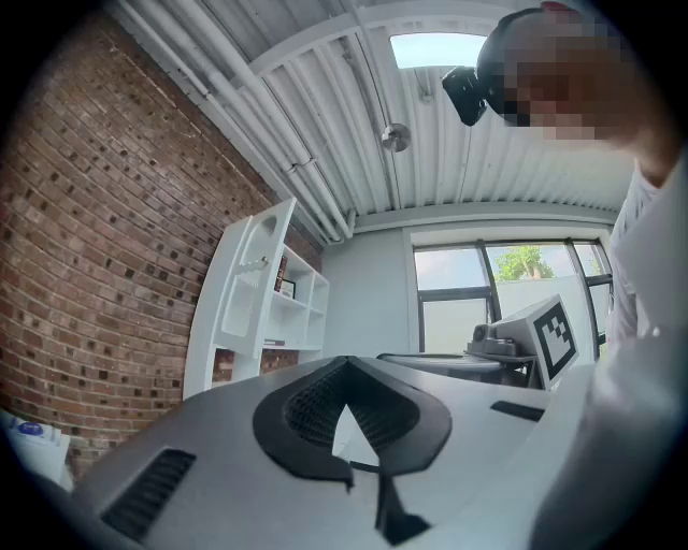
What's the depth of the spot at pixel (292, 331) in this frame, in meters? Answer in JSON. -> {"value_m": 1.181}
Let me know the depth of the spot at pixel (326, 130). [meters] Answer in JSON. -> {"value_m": 1.109}
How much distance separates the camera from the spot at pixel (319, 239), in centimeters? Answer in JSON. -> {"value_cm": 201.9}
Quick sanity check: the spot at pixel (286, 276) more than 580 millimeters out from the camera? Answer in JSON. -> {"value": true}
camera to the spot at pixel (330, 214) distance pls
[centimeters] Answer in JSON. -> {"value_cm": 173.1}
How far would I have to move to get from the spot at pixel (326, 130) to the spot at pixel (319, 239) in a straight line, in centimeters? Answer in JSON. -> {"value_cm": 120.7}
